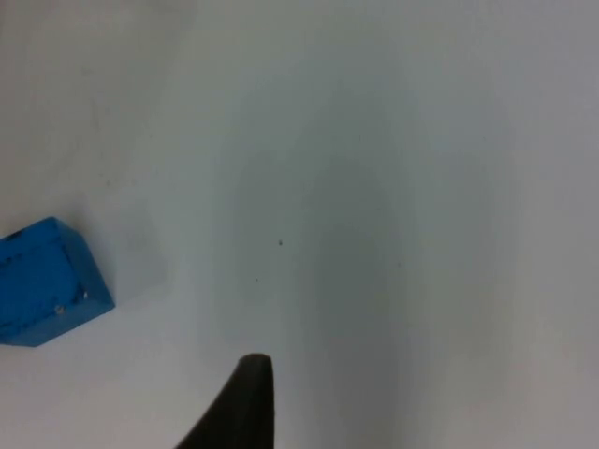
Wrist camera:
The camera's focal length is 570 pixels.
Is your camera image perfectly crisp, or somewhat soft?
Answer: Somewhat soft
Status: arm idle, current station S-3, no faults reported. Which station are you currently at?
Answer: S-3
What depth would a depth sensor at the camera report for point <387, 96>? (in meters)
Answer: 0.374 meters.
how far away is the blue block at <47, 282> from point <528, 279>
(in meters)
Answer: 0.275 meters.
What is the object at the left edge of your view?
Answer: A blue block
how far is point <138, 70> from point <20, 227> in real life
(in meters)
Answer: 0.124 meters.
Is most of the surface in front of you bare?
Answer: Yes, mostly bare
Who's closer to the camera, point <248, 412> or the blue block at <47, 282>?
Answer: Point <248, 412>.
